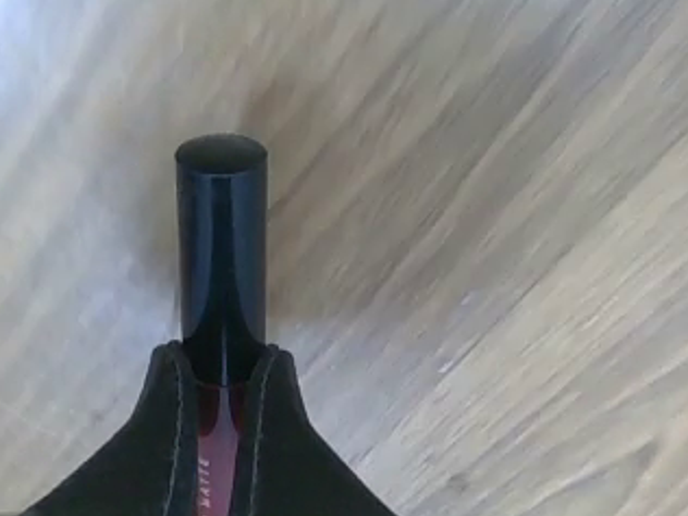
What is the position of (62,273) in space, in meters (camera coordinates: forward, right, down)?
(0.154, -0.052, 0.003)

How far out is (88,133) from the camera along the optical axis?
0.143 meters

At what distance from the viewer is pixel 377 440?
0.174m

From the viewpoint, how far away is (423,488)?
0.592 feet

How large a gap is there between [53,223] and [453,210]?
0.234ft

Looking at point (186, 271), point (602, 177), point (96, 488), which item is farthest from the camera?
point (602, 177)

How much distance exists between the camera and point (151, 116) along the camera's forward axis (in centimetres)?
14.2

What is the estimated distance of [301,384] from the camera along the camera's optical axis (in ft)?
0.549

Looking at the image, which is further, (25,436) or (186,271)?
(25,436)

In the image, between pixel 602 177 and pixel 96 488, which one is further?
pixel 602 177

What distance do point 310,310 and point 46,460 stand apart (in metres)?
0.065

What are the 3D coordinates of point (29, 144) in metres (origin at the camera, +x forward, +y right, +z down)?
(0.143, -0.054, -0.019)

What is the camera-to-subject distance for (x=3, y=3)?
0.132m

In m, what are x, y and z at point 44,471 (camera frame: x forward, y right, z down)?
(0.174, -0.063, 0.045)

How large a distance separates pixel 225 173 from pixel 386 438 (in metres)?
0.080

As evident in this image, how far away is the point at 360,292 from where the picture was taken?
0.159m

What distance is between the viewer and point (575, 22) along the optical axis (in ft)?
0.458

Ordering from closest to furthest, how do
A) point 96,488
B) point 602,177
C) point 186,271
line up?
point 96,488 < point 186,271 < point 602,177

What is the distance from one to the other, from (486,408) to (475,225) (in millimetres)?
40

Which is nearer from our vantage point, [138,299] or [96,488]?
[96,488]

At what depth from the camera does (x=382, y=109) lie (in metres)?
0.144

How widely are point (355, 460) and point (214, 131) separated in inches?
2.95

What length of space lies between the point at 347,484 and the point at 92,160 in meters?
0.082
